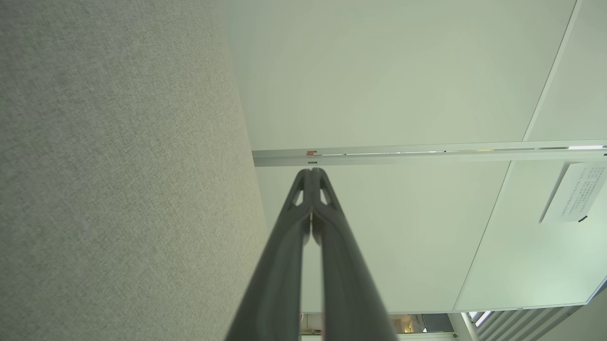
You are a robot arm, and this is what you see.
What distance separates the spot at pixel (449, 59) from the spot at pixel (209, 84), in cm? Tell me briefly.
It's about 65.8 centimeters.
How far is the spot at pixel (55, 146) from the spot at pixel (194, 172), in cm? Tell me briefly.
Somewhere around 13.7 centimeters.
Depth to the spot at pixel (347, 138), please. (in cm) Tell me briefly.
The spot at pixel (347, 138) sits about 79.5 centimeters away.
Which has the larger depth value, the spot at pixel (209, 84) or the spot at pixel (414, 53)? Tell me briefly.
The spot at pixel (414, 53) is further.
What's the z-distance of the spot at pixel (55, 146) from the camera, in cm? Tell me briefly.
It's about 13.3 centimeters away.
